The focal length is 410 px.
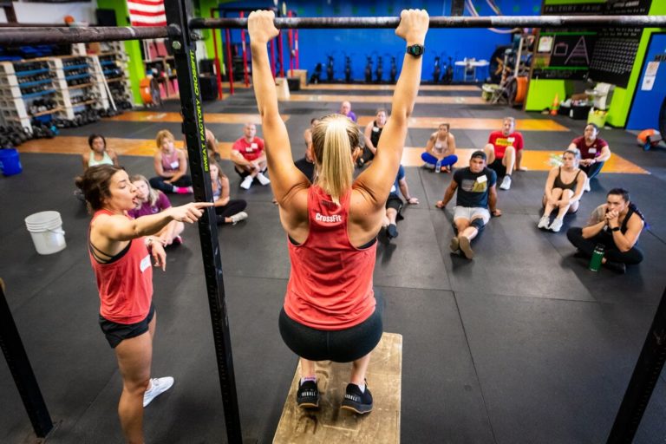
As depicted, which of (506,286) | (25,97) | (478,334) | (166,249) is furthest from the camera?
(25,97)

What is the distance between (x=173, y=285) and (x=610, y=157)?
804 cm

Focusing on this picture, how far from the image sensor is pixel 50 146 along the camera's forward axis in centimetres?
880

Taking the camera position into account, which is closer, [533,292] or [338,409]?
[338,409]

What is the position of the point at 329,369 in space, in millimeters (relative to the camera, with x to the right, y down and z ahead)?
(-23, 853, 2357)

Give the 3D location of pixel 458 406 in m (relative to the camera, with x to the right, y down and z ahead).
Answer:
(0.83, 1.22, 2.70)

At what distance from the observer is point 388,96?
14.7 meters

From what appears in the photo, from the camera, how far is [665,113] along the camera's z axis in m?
7.99

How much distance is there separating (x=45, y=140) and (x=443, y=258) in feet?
30.4

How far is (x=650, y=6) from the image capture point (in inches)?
333

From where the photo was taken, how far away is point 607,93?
32.8ft

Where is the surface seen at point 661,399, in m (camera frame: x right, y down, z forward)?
(2.20, 1.19, 2.73)

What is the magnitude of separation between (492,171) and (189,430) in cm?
422

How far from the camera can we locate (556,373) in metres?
2.97

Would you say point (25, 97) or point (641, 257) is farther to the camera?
point (25, 97)

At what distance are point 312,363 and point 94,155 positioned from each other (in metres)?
5.04

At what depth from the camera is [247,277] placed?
418cm

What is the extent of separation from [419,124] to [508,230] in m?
6.09

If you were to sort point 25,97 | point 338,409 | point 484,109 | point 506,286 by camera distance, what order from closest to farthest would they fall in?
point 338,409
point 506,286
point 25,97
point 484,109

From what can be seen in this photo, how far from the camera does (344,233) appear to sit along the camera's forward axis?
150cm

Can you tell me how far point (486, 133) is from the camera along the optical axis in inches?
387

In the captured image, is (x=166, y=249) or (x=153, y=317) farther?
(x=166, y=249)

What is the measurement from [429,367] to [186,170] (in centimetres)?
523
